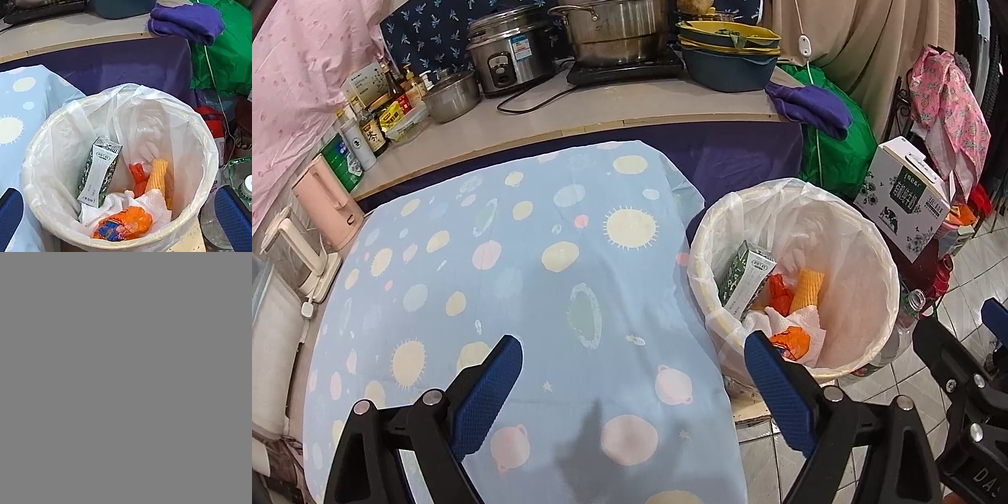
### What is the distance between the camera and pixel column 171, row 164 (cm)?
38.6cm

### Looking at this photo, what's the depth of the bin @ column 41, row 212 (cm)?
24.4cm

### Please give distance of the bin @ column 41, row 212 from pixel column 126, row 95. Use cm.
22.1cm

### Work out whether pixel column 196, row 56 or pixel column 126, row 95 is the more distant one.
pixel column 196, row 56

### how far is it the trash @ column 122, row 223 to pixel column 3, row 63
Use cm.
47.7cm

### How far from the camera would you say pixel column 168, row 131 is (cm)?
36.9cm

### What's the camera's distance to the trash @ column 122, row 223 (cm)?
33.6cm

### Give me the depth of pixel column 194, row 73. Use cm.
74.7cm

